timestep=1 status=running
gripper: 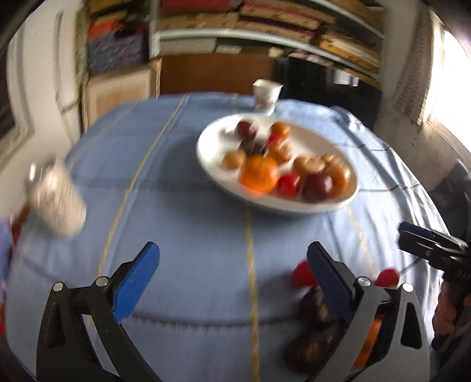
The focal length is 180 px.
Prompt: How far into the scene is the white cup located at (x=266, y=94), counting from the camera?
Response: Approx. 41.6 cm.

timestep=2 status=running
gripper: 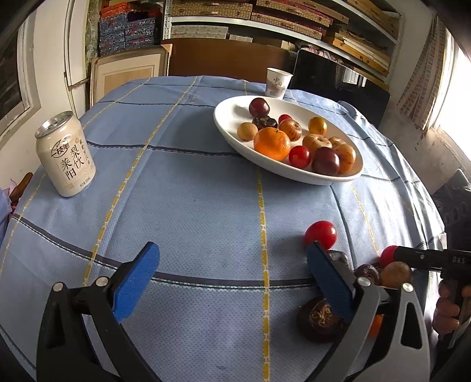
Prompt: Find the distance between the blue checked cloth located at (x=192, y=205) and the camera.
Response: Approx. 18.1 cm.

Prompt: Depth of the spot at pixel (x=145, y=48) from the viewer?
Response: Approx. 84.6 cm.

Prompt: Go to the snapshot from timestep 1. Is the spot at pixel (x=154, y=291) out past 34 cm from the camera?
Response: No.

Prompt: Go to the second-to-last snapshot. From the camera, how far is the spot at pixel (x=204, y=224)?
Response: Approx. 19.9 cm.

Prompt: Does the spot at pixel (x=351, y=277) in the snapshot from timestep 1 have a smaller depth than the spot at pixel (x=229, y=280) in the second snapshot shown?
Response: Yes.

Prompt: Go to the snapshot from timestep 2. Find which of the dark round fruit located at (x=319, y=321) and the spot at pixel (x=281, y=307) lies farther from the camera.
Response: The spot at pixel (x=281, y=307).

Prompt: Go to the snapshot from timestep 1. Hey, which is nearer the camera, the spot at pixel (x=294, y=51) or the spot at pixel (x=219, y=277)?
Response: The spot at pixel (x=219, y=277).

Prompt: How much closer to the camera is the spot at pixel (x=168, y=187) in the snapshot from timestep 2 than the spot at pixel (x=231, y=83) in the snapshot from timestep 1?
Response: 90.4 cm.

